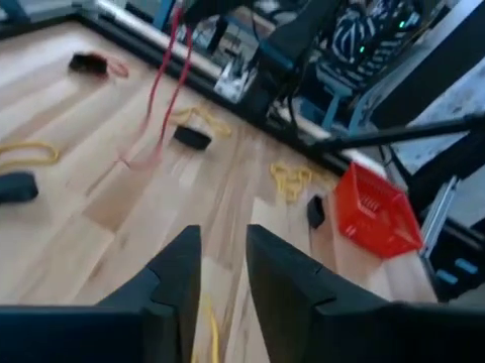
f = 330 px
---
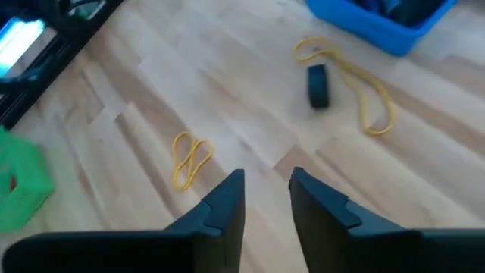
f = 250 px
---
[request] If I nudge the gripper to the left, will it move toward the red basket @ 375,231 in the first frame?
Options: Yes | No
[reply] No
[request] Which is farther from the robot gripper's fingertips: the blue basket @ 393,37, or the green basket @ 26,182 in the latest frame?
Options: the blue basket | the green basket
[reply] the green basket
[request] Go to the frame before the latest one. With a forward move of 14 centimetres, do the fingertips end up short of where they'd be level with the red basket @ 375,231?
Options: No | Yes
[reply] Yes
